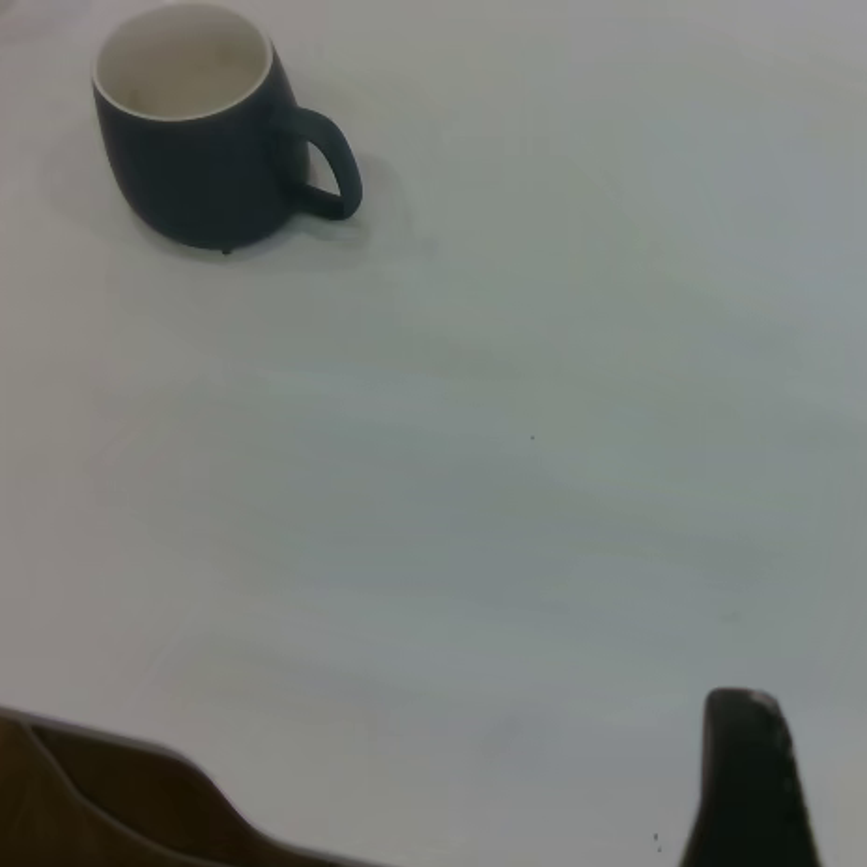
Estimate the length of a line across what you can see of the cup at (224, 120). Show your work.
True size ≈ 9.1 cm
Edges: (106, 153), (294, 101)
Apparent size = √((294 − 106)² + (153 − 101)²) = 195 px
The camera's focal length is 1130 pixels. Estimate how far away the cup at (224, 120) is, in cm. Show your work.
Depth = focal length × true size / apparent size = 1130 × 9.1 / 195 = 52.7 cm
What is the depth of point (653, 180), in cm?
61.1
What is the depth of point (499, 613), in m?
0.49
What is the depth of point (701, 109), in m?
0.64
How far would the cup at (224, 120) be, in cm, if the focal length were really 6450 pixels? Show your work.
Depth = focal length × true size / apparent size = 6450 × 9.1 / 195 = 301.0 cm
